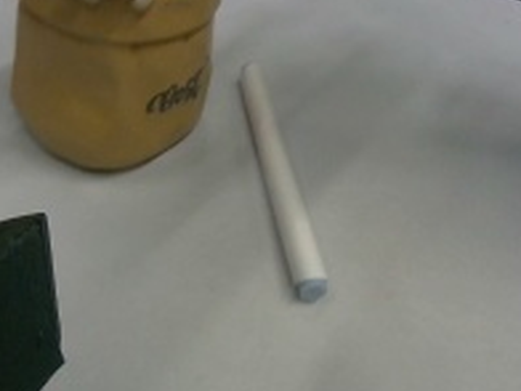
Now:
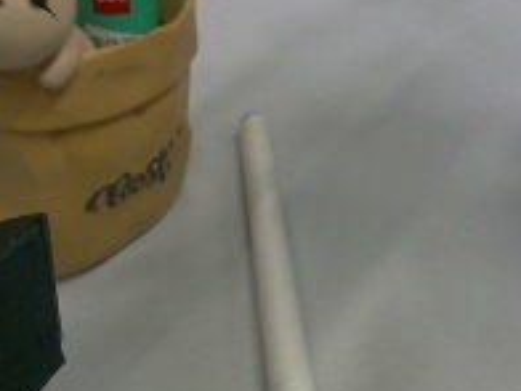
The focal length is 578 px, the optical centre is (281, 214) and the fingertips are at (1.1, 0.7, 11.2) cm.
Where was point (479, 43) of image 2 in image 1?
[416, 21]
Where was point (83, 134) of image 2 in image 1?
[152, 49]
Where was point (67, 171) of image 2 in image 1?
[139, 77]
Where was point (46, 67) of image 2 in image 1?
out of view
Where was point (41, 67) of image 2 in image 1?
out of view
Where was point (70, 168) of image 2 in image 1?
[140, 75]
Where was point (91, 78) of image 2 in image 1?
[162, 6]
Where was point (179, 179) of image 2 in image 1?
[201, 105]
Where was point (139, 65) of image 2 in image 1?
[190, 2]
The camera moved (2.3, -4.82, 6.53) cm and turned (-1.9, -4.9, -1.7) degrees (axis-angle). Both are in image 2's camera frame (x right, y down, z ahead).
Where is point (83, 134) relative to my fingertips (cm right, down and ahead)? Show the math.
In image 1: (152, 49)
Lens distortion: small
Corrected for the turn = (152, 49) rotated by (1.9, 4.9, 1.7) degrees = (207, 28)
Parallax in x = 207 − 83 = 124 px
Pixels from centre = 207 − 281 = -74 px
Depth = (focal length × move right − pixels from centre × move ahead) / parallax = (578 × 2.3 − (-74) × 6.53) / 124 = (1329.4 − (-483.22)) / 124 = 1812.62 / 124 = 14.6 cm
Right of the camera = (x − centre x) × depth / focal length = (83 − 281) × 14.6 / 578 = -5.0 cm
Down from the camera = (y − centre y) × depth / focal length = (134 − 214) × 14.6 / 578 = -2.0 cm
From the fingertips = (right, down, depth) − fingertips = (-5.0, -2.0, 14.6) − (1.1, 0.7, 11.2) = (-6.1, -2.7, 3.4) cm
Is that point where the fingertips would close? no
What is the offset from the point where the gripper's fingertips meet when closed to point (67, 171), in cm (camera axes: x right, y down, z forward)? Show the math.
In image 1: (139, 77)
Lens distortion: small
Corrected for the turn = (139, 77) rotated by (1.9, 4.9, 1.7) degrees = (194, 56)
Parallax in x = 194 − 67 = 127 px
Pixels from centre = 194 − 281 = -87 px
Depth = (focal length × move right − pixels from centre × move ahead) / parallax = (578 × 2.3 − (-87) × 6.53) / 127 = (1329.4 − (-568.11)) / 127 = 1897.51 / 127 = 14.9 cm
Right of the camera = (x − centre x) × depth / focal length = (67 − 281) × 14.9 / 578 = -5.5 cm
Down from the camera = (y − centre y) × depth / focal length = (171 − 214) × 14.9 / 578 = -1.1 cm
From the fingertips = (right, down, depth) − fingertips = (-5.5, -1.1, 14.9) − (1.1, 0.7, 11.2) = (-6.6, -1.8, 3.7) cm
Is that point where the fingertips would close? no
